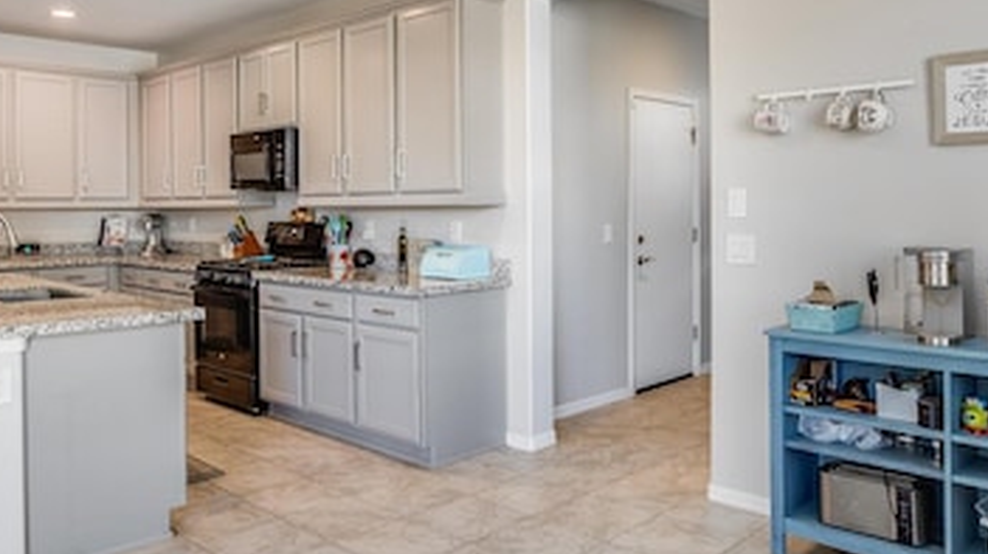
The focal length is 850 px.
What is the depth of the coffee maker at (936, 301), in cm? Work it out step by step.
Edge pixels: (936, 246), (936, 345)
True size: about 31.7 cm
Size in the image = 345 - 246 = 99 px
Distance = focal length * true size / size in the image = 850 * 31.7 / 99 = 272.2 cm
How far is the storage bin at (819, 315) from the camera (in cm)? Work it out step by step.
Edge pixels: (786, 316), (862, 316)
True size: about 26.6 cm
Size in the image = 862 - 786 = 76 px
Distance = focal length * true size / size in the image = 850 * 26.6 / 76 = 297.5 cm
